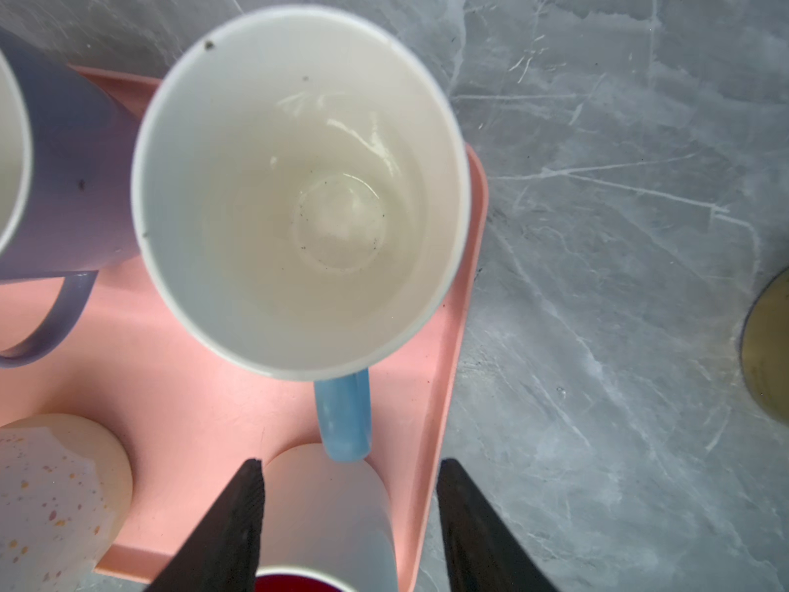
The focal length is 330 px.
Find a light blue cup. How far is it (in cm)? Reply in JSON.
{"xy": [346, 241], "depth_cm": 17.7}
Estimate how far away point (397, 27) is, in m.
0.17
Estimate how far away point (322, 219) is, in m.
0.18
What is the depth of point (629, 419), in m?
0.19
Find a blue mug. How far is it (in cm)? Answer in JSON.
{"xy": [57, 149], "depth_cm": 10.8}
